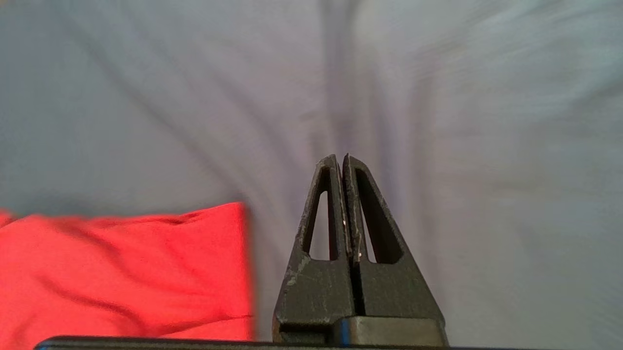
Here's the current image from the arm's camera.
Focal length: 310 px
- Is point (x=272, y=157) at less than 22 centimetres from the camera?
(A) No
(B) Yes
- A
- Tell which is farther away: the T-shirt at pixel (x=122, y=277) or point (x=178, y=96).
(A) point (x=178, y=96)
(B) the T-shirt at pixel (x=122, y=277)
- A
- Is the separation between point (x=469, y=248) and the camera under 50 centimetres?
(A) Yes
(B) No
- A
- checking depth order, point (x=200, y=224) or point (x=35, y=79) nearer the camera?
(A) point (x=200, y=224)
(B) point (x=35, y=79)
- A
